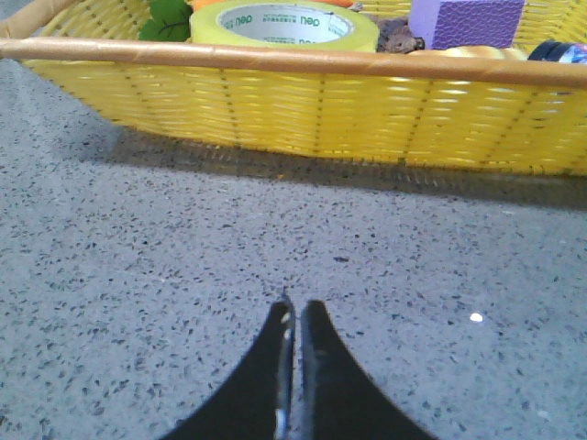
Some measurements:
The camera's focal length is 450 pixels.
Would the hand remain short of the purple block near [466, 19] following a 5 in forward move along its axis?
Yes
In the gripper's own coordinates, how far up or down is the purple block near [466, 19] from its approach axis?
0.084 m up
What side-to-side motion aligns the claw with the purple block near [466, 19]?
0.119 m to the right
